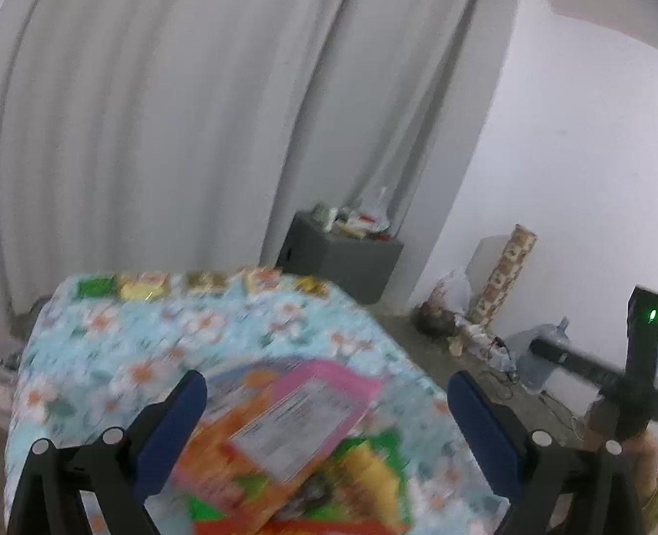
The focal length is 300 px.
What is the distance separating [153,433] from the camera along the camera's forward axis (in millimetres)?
65

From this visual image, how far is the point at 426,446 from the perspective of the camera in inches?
12.04

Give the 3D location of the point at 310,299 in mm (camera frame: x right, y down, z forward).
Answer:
(-34, 58, 540)

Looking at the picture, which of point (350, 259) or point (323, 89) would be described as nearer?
point (323, 89)

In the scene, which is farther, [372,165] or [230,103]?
[372,165]

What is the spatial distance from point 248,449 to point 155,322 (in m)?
0.25

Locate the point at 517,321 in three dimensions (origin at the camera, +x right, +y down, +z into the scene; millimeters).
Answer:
(1187, 316, 1593)

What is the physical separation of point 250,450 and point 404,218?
1668 millimetres

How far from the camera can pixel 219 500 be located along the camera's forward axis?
0.461 ft

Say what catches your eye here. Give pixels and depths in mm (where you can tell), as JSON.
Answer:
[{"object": "grey cabinet", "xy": [337, 262], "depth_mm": 1312}, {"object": "light blue flowered cloth", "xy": [207, 325], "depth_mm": 387}, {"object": "patterned roll", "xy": [503, 277], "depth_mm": 1551}, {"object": "water jug", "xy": [532, 371]}, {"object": "white curtain", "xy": [153, 136], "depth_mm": 869}]

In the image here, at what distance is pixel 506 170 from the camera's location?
5.230 ft

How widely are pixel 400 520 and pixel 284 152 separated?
118.2 cm

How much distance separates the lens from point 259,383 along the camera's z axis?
0.25 metres

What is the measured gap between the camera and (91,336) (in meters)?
0.28

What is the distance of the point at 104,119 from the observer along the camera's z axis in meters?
0.72

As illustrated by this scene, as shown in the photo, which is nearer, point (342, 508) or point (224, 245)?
point (342, 508)

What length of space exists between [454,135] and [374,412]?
5.114 feet

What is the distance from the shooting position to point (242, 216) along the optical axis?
116.4 cm
